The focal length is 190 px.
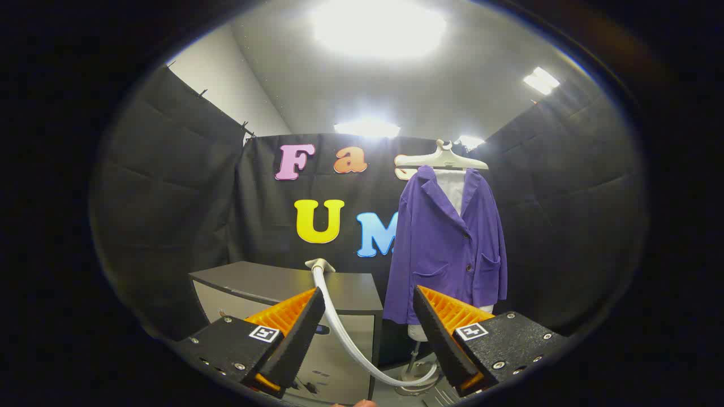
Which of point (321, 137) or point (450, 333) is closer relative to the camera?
point (450, 333)

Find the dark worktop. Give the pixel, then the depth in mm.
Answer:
(271, 282), 426 mm

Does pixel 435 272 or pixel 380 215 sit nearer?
pixel 435 272

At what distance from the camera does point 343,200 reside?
1.141m

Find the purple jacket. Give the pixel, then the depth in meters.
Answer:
[449,249], 0.530 meters

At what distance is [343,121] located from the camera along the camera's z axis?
7.773 feet

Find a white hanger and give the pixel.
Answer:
[441, 161]

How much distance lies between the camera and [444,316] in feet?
0.293

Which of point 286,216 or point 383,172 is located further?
point 383,172

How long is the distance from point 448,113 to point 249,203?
264.9cm

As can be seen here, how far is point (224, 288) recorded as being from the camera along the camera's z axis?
0.327 m

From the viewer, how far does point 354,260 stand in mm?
1039

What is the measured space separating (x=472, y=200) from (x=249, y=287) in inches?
29.24

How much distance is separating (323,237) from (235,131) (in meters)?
1.141

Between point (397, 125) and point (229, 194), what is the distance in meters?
2.404

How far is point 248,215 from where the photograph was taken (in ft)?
3.270

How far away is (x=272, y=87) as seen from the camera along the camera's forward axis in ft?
4.803

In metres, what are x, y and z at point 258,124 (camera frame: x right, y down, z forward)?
(-1.086, -0.998, 1.443)

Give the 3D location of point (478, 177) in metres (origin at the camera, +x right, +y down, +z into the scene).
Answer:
(0.407, -0.141, 0.579)

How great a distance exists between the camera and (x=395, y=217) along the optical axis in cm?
112.8
